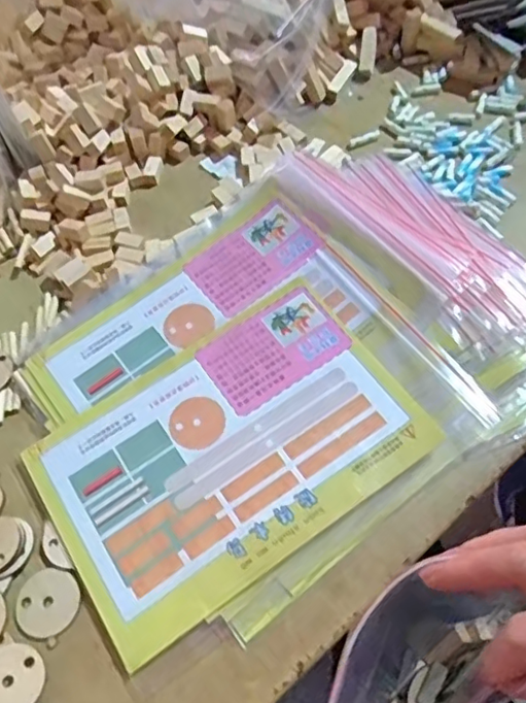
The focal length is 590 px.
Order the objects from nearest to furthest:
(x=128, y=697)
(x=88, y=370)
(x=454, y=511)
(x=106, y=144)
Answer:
(x=128, y=697)
(x=454, y=511)
(x=88, y=370)
(x=106, y=144)

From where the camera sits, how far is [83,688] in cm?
30.2

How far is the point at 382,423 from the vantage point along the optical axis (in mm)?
352

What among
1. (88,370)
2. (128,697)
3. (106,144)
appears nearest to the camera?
(128,697)

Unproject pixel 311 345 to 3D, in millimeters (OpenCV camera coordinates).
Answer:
(31, -4, 381)

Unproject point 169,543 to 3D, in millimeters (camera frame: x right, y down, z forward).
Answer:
(-52, 106, 327)

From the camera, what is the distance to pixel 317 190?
42.2 centimetres

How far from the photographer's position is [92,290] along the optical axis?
41.5 cm

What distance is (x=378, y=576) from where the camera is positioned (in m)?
0.32

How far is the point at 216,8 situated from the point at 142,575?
1.460ft

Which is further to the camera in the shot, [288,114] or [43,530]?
[288,114]

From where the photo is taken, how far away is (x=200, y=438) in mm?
356

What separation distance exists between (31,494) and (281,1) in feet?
1.42

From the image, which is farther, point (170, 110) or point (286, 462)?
point (170, 110)

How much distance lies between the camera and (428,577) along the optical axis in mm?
296

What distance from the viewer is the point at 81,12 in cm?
51.2

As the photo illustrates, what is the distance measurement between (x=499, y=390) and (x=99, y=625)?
267mm

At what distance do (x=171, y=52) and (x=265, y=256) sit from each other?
19.6 centimetres

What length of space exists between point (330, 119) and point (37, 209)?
0.25 meters

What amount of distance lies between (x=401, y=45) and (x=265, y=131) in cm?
15.4

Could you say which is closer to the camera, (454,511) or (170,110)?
(454,511)

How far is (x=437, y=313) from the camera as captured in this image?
1.225 ft

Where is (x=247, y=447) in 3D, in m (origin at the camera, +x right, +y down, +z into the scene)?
(-0.009, 0.057, 0.349)
